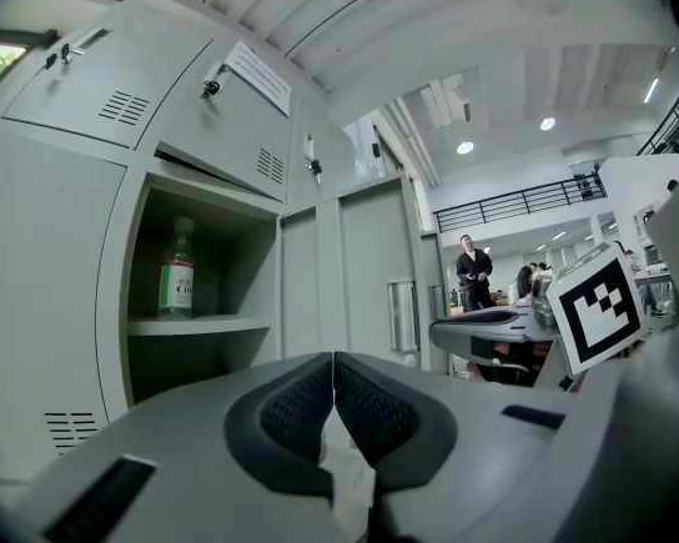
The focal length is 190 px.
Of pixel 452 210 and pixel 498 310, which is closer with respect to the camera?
pixel 498 310

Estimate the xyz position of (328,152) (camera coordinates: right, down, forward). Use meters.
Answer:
(-0.034, -0.394, 0.562)

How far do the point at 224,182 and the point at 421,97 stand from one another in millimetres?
5821

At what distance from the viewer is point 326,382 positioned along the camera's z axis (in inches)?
3.94

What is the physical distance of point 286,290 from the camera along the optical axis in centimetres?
35.3

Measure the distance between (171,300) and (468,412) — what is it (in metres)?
0.41

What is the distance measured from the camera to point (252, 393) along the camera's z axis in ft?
0.20

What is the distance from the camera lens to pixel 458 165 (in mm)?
5114

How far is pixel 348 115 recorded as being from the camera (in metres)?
1.44

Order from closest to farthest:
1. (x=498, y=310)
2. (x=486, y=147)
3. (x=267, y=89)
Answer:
(x=498, y=310) < (x=267, y=89) < (x=486, y=147)

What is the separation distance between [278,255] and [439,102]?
607.5cm

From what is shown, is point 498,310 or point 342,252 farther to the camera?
point 342,252

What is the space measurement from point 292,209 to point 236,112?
9.29 inches

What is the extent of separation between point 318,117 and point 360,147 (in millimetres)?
1840

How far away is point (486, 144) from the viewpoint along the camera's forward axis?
4293 mm

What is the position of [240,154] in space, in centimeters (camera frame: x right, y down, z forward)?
(-18.3, -21.5, 28.8)

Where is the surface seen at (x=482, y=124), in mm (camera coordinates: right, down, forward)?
(4138, -4145, 3769)

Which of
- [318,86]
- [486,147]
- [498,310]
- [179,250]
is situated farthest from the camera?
[486,147]

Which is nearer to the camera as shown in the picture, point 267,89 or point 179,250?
point 179,250

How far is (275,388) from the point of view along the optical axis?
0.07m

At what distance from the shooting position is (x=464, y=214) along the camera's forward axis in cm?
524.5

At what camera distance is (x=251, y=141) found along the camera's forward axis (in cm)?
31.0

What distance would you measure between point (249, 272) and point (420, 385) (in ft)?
1.55
